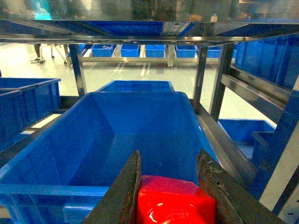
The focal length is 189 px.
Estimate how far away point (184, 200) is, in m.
0.070
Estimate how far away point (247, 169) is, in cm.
53.9
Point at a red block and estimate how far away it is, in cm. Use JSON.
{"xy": [176, 205], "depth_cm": 6.9}
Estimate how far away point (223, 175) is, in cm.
7.6
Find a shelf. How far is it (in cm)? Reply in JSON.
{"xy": [216, 100], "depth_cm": 101.3}
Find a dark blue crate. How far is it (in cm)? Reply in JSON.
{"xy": [117, 136], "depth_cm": 68.5}
